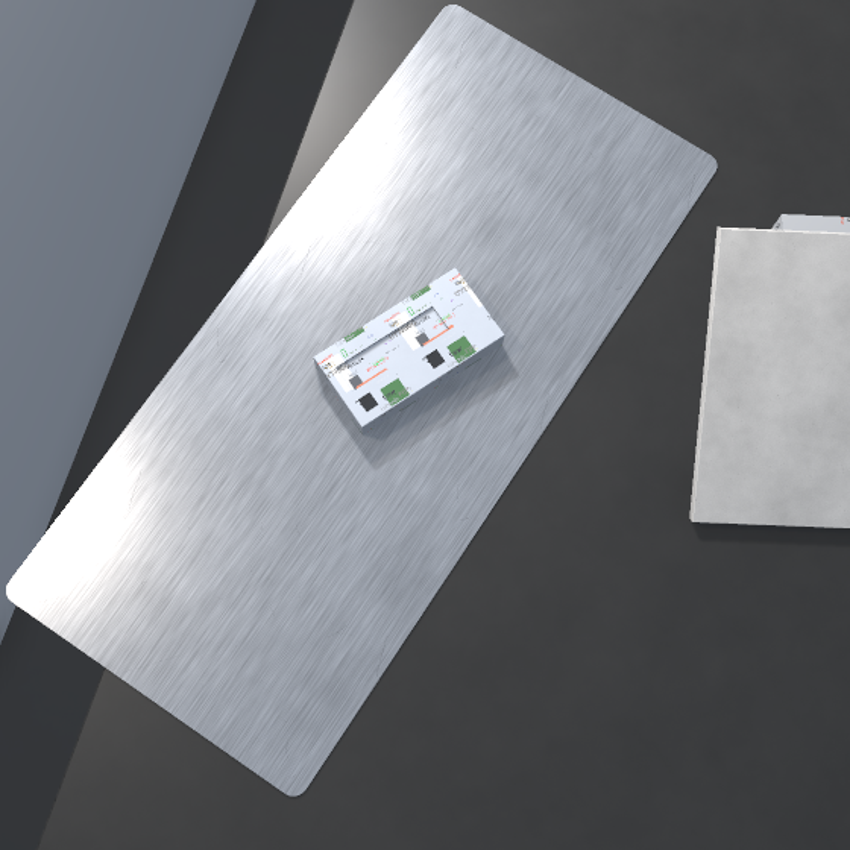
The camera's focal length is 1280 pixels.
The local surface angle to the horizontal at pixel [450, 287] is 0 degrees.
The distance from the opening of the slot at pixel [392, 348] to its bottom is 0.3 cm.
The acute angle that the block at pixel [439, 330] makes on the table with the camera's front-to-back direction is 51 degrees.
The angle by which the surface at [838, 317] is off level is 29 degrees.
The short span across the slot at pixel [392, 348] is 2.5 cm.
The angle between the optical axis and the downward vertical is 15 degrees.
